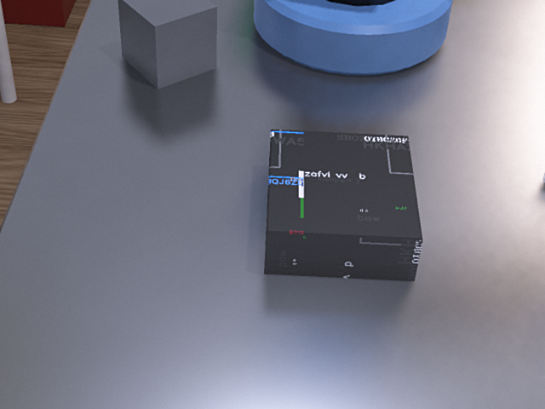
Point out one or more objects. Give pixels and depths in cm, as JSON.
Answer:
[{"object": "block", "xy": [169, 38], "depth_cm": 54.1}]

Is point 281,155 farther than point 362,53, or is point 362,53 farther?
point 362,53

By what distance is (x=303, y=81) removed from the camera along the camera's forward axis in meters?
0.570

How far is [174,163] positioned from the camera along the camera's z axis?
1.656ft

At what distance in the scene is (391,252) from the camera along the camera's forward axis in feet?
1.416

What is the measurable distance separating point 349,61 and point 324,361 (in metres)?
0.225

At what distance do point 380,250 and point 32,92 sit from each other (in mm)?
1463

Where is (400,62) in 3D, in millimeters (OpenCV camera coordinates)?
(79, -87, 574)

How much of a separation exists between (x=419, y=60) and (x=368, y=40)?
1.72 inches

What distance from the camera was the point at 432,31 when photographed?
0.576m

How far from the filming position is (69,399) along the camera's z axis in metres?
0.385

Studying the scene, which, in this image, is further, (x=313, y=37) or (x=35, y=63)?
(x=35, y=63)

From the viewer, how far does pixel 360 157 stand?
1.541 ft

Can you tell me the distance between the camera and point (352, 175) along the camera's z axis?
0.458 m

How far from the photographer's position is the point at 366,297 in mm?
435

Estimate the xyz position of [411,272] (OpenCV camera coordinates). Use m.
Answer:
(0.066, 0.032, 0.440)

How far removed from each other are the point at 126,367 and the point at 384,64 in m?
0.267

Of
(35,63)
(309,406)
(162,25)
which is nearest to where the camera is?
(309,406)
